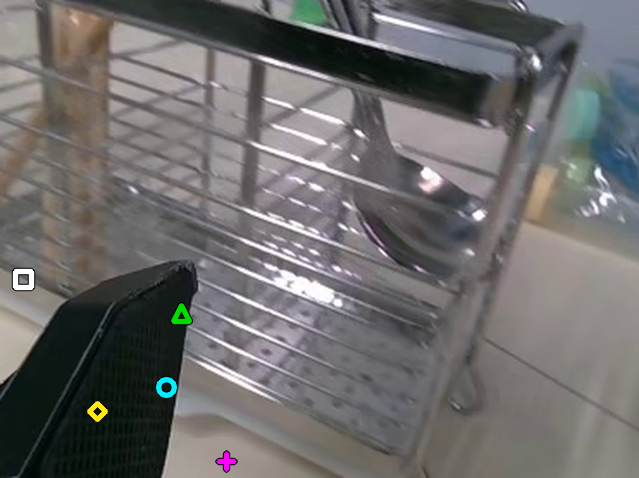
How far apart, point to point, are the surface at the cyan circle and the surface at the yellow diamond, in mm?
21 mm.
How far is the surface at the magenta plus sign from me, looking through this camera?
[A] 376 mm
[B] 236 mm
[B] 236 mm
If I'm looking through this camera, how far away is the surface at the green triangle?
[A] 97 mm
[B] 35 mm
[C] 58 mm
[A] 97 mm
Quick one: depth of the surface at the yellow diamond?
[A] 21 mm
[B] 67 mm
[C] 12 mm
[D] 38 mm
[B] 67 mm
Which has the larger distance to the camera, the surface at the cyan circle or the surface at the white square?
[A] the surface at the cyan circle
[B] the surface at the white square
[B] the surface at the white square
